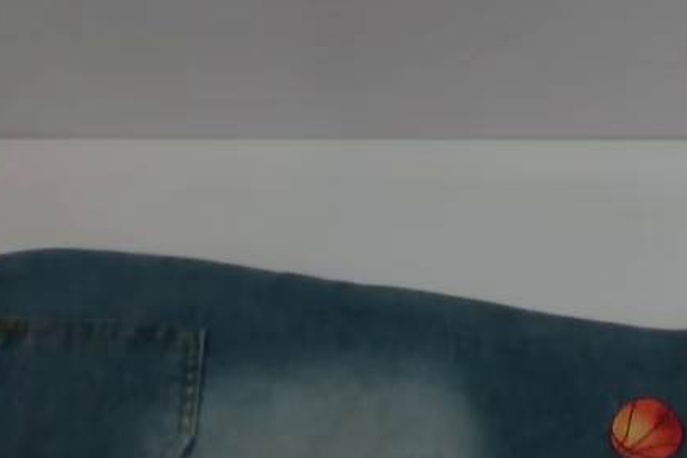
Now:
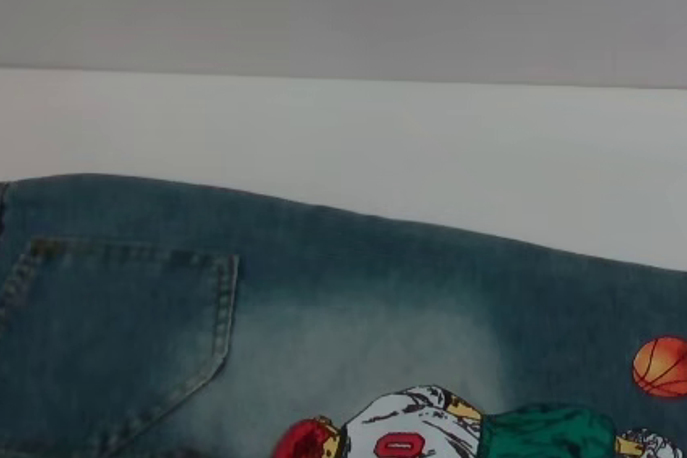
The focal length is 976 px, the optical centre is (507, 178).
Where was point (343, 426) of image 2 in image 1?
out of view
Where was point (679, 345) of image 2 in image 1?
[658, 407]
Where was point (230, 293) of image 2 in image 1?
[196, 369]
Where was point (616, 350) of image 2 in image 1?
[594, 414]
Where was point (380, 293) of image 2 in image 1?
[351, 363]
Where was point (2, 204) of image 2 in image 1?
out of view
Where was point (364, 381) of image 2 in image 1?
[336, 457]
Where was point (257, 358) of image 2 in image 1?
[226, 437]
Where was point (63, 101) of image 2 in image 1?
[24, 172]
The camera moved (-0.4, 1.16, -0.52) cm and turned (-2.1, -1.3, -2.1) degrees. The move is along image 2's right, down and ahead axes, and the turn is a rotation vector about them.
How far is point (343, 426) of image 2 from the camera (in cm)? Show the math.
In image 1: out of view, so can't triangulate
Depth by eye: about 39.5 cm
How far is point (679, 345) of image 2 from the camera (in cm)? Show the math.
In image 1: (658, 407)
Lens distortion: small
Corrected for the turn = (658, 407) rotated by (2.1, 1.3, 2.1) degrees = (672, 376)
Disparity in y = 376 - 345 = 31 px
Pixels from centre = 376 - 178 = 198 px
Depth = (focal length * move down - pixels from centre * move ahead) / disparity = (976 * 1.16 - 198 * (-0.52)) / 31 = (1132.16 - (-102.96)) / 31 = 1235.12 / 31 = 39.8 cm
